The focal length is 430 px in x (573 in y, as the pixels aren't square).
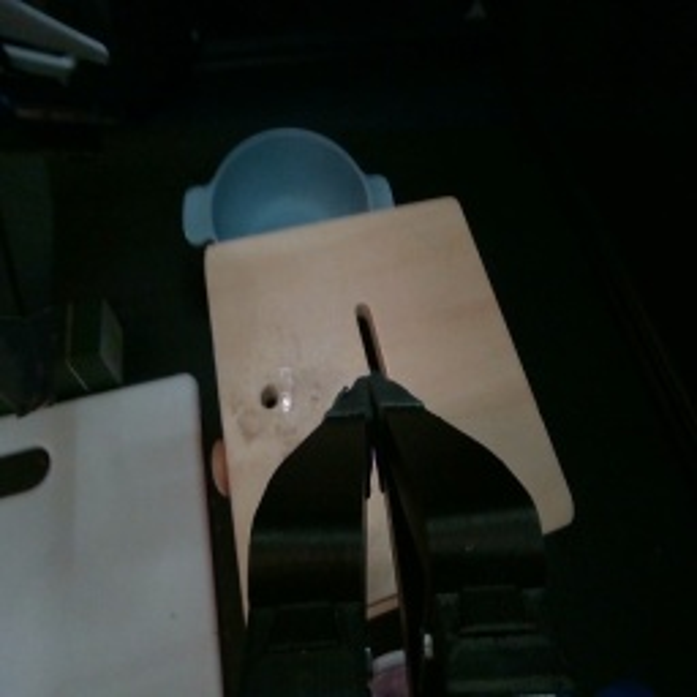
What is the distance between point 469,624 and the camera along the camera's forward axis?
0.07 m

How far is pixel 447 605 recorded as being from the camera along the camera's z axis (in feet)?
0.23

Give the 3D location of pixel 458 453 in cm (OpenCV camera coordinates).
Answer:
(2.3, 1.7, 9.0)

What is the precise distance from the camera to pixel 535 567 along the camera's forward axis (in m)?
0.07

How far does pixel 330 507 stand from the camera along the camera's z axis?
7.6 centimetres

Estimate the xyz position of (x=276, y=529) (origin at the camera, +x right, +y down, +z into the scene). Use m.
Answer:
(-0.012, 0.023, 0.073)

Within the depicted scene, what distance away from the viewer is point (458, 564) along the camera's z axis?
0.07 m

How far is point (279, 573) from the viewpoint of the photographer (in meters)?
0.07

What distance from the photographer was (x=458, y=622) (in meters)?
0.07

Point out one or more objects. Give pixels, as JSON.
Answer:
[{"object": "blue-grey bowl", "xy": [287, 186]}, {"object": "box lid", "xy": [409, 300]}]

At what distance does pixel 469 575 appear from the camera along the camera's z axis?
7.1 centimetres

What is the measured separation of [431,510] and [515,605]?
0.02 meters

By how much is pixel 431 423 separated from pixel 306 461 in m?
0.03

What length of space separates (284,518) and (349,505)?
0.01 metres

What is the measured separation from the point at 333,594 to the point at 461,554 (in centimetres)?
2.2
